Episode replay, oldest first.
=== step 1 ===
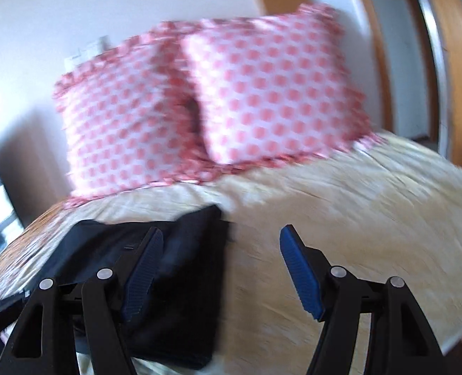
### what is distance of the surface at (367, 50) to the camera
49.6 cm

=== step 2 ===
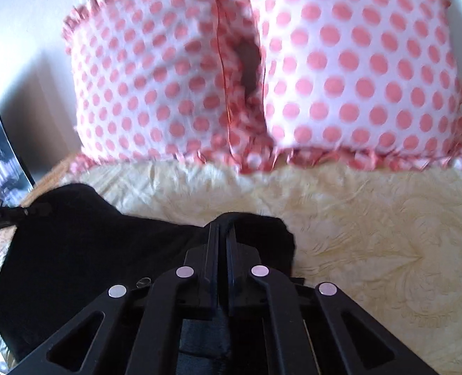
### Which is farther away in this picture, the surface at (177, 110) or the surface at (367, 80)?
the surface at (177, 110)

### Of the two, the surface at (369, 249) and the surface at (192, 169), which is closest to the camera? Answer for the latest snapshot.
the surface at (369, 249)

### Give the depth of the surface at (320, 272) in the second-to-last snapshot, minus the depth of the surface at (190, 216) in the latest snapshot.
-19.3 cm

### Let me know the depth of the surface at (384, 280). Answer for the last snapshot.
15.1 cm

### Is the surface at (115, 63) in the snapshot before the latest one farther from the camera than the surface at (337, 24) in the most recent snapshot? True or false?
true

